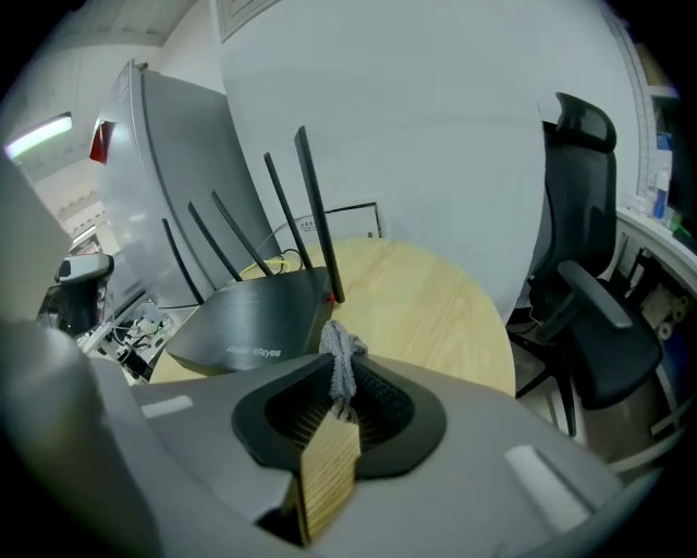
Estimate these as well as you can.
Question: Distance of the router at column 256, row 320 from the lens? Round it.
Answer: 0.17 meters.

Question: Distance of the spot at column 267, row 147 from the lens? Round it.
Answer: 0.41 meters.

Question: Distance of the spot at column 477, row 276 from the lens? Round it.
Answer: 0.45 meters.

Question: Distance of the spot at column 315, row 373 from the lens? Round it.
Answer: 0.08 meters.

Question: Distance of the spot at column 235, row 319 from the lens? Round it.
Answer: 0.18 meters.

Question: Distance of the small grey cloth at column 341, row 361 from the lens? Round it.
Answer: 0.10 meters.

